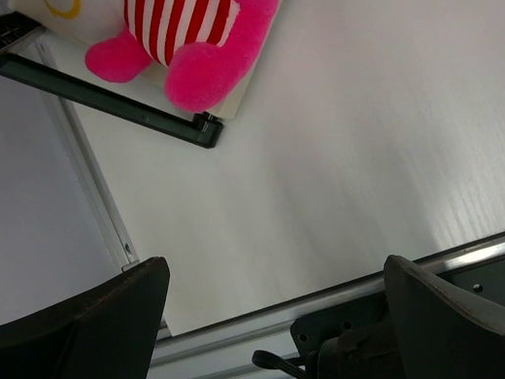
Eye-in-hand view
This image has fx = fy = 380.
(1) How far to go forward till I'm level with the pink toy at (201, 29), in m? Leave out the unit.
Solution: 0.147
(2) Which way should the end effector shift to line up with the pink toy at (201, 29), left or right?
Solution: left
